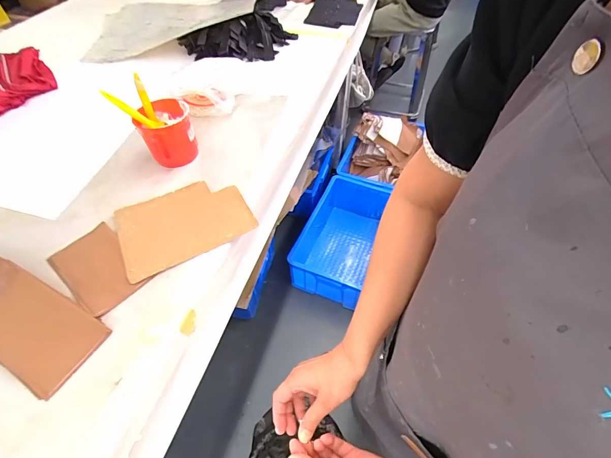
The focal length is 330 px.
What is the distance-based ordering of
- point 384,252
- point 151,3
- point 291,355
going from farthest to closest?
point 151,3, point 291,355, point 384,252

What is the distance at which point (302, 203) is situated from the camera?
1.496m

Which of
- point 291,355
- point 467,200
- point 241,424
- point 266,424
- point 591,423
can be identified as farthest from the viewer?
point 291,355

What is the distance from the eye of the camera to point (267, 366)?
4.112ft

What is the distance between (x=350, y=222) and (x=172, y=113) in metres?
1.074

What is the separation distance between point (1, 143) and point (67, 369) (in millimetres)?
827

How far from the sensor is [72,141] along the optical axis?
108.5 cm

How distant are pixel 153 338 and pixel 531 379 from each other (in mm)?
488

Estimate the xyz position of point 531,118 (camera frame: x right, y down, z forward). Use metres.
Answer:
(0.122, -0.060, 0.180)

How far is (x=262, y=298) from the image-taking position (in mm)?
1367

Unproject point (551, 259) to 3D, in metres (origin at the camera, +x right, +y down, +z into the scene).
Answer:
(0.116, 0.014, 0.158)

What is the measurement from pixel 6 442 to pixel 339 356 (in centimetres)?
45.0

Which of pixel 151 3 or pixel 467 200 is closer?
pixel 467 200

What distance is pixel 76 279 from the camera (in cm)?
58.5

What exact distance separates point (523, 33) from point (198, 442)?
128.0cm

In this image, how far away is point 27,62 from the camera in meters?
1.016

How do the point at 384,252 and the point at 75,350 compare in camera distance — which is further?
the point at 75,350

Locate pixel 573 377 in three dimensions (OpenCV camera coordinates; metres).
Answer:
(0.116, 0.064, 0.143)

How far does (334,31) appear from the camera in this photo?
123.3 cm

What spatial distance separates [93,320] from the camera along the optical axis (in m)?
0.518

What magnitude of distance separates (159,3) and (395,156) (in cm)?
130.4

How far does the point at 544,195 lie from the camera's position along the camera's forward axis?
16.3 centimetres

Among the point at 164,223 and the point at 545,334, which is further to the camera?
the point at 164,223
